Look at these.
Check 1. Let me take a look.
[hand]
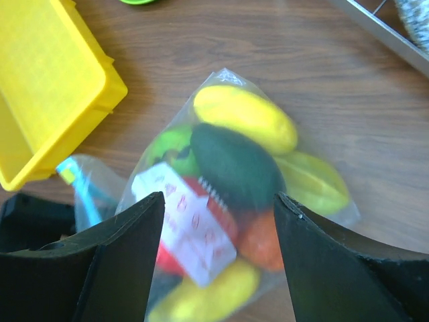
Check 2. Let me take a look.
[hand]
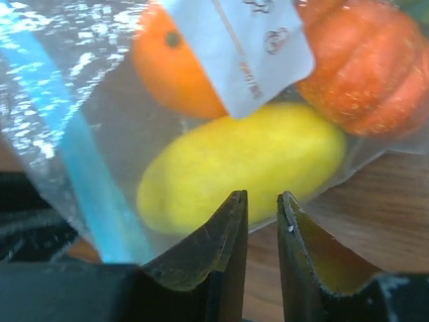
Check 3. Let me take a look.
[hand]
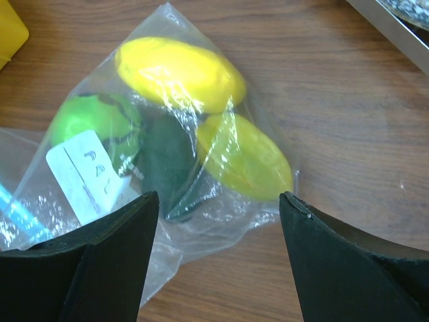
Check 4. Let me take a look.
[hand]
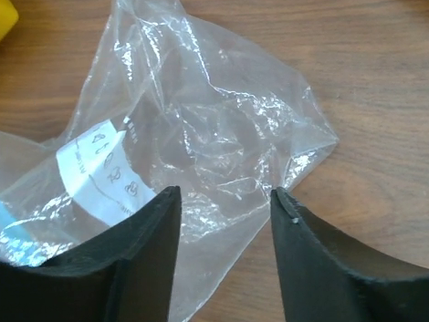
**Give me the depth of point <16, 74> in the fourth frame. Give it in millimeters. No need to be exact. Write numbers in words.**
Three hundred seventy-six millimetres.

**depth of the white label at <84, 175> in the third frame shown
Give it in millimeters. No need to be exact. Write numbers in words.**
One hundred eighty-seven millimetres.

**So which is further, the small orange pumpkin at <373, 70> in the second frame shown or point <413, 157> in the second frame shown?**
Point <413, 157> in the second frame shown.

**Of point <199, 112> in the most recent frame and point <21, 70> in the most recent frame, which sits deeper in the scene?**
Point <21, 70> in the most recent frame.

